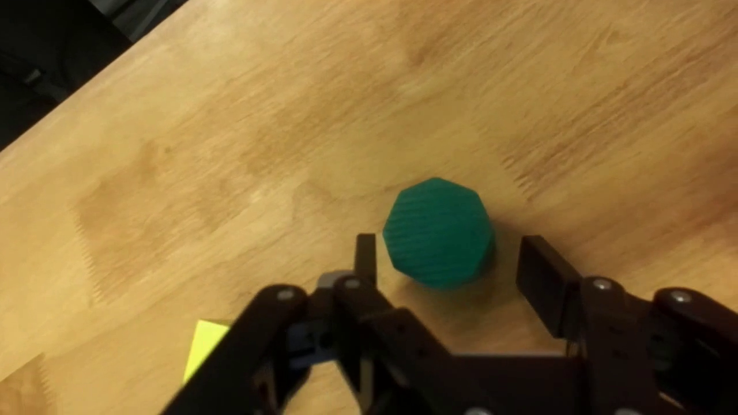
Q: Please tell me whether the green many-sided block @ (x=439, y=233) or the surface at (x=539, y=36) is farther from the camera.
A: The surface at (x=539, y=36)
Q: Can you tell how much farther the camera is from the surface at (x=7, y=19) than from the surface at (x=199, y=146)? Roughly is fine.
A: Approx. 35cm
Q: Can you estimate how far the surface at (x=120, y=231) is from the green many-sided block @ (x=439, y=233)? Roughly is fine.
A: Approx. 19cm
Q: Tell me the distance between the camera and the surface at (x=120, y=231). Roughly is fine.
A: Approx. 24cm
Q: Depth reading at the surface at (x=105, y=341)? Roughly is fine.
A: Approx. 23cm
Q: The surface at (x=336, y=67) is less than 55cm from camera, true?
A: Yes
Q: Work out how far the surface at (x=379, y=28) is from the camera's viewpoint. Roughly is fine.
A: Approx. 22cm
